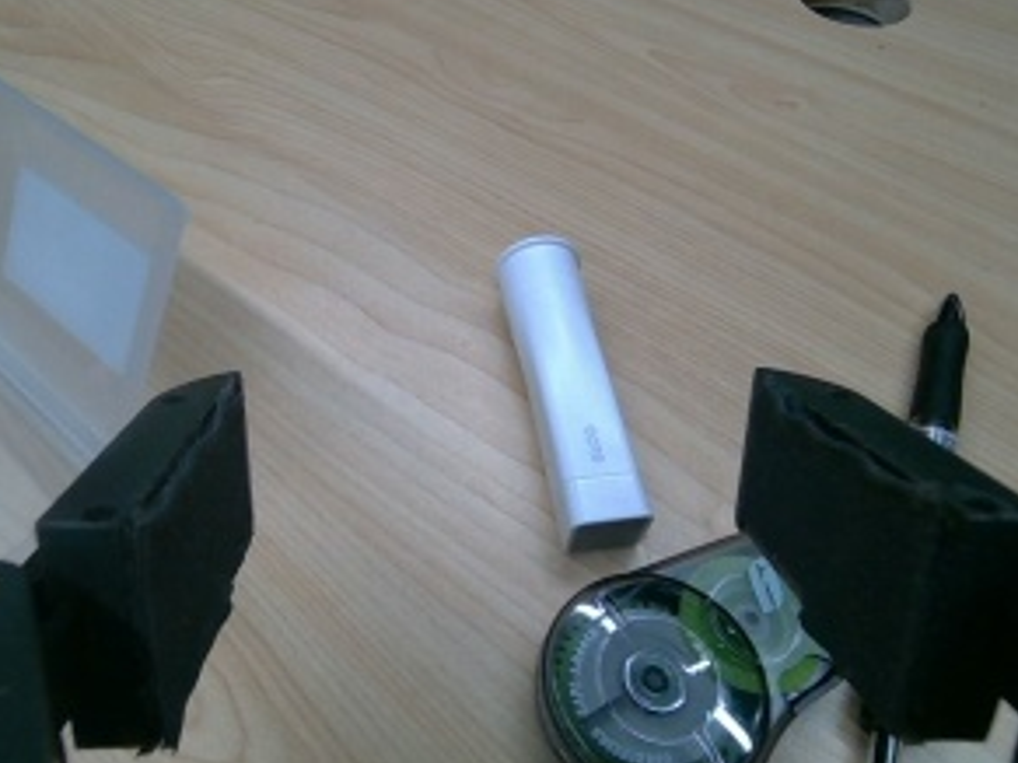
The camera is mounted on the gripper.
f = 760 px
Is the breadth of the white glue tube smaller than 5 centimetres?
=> Yes.
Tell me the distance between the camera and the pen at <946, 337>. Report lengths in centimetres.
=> ~22.1 centimetres.
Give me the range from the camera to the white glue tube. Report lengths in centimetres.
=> ~17.8 centimetres.
